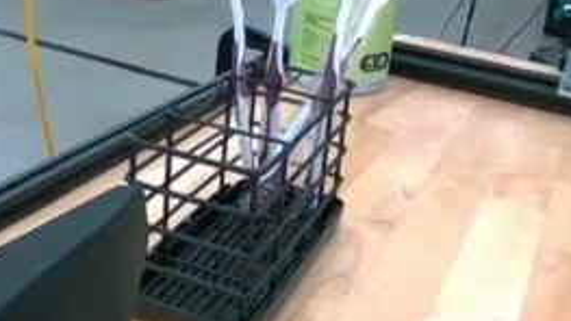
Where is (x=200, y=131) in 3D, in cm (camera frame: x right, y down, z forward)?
(-7.0, -2.6, 59.3)

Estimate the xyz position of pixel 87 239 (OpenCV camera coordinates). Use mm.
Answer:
(-24, 9, 87)

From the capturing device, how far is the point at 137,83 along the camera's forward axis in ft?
9.46

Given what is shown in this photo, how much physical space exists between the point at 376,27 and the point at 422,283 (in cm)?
32.7

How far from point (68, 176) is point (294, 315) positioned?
19.2cm

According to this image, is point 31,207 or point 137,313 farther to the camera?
point 31,207

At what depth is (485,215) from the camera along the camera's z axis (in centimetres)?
51.2

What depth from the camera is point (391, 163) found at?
0.57 meters

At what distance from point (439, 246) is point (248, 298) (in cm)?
15.9

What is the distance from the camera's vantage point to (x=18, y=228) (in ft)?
1.44

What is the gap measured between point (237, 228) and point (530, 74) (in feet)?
1.53

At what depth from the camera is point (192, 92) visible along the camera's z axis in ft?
2.08

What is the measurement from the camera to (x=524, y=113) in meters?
0.70

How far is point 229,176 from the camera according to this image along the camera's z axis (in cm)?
51.1

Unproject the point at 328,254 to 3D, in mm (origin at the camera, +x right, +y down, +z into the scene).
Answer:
(28, 58, 447)

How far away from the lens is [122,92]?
2.80m

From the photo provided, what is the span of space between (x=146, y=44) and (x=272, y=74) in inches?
120.52

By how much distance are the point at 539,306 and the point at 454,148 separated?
0.22 metres

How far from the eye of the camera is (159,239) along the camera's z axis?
0.43 m
